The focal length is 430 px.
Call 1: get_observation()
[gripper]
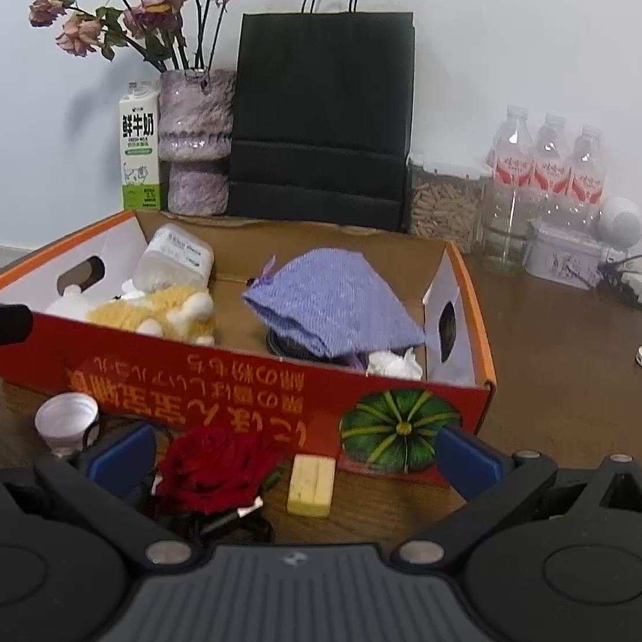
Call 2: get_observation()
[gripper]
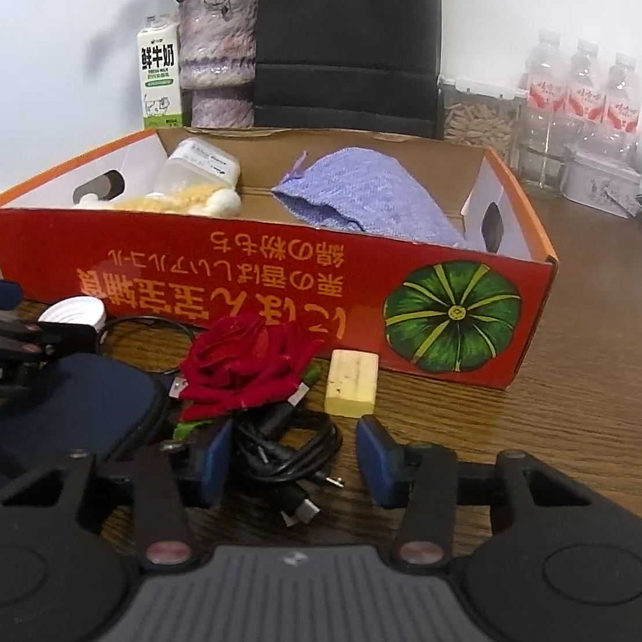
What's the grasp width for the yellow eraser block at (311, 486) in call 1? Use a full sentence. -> The real width of the yellow eraser block at (311, 486) in call 1 is roughly 2.3cm.
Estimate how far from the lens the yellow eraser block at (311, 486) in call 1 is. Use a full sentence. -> The yellow eraser block at (311, 486) in call 1 appears at a camera distance of 20.9cm.
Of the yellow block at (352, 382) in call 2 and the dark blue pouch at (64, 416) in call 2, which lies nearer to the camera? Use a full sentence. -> From the camera's viewpoint, the closer of the yellow block at (352, 382) in call 2 and the dark blue pouch at (64, 416) in call 2 is the dark blue pouch.
